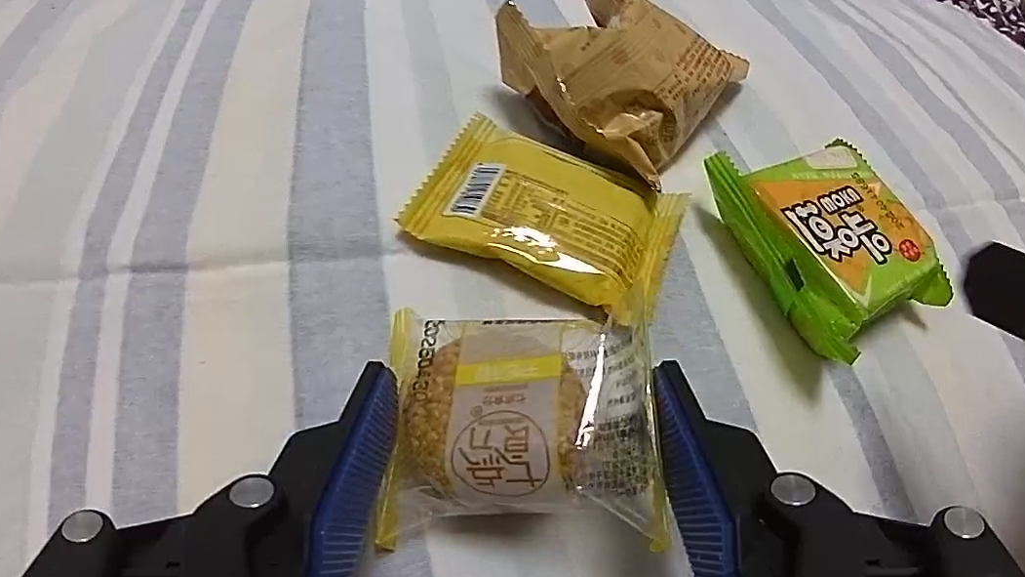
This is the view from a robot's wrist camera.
Whats the length of the yellow packet near (x=504, y=196)
roughly 7.4 centimetres
From where this photo was taken, how far away is the striped bedsheet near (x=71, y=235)?
roughly 15.5 centimetres
What distance is the yellow packet near (x=504, y=196) from the camera at?
roughly 17.4 centimetres
